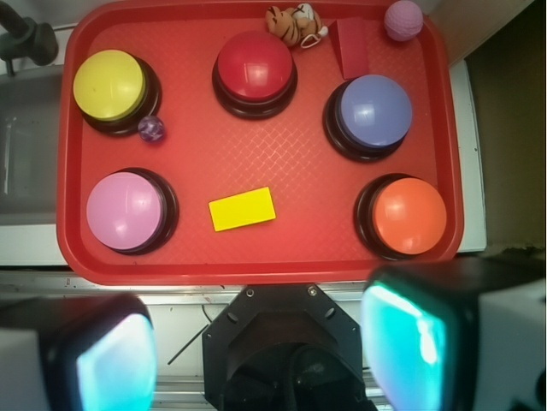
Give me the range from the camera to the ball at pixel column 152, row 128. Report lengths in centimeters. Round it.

The depth is 26 cm.

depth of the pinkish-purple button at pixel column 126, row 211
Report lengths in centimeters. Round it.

I'd say 25 cm.

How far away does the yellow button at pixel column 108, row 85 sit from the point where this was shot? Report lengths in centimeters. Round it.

Around 25 cm.

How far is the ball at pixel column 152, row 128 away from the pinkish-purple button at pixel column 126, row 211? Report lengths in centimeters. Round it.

I'd say 8 cm.

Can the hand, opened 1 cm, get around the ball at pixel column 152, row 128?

nope

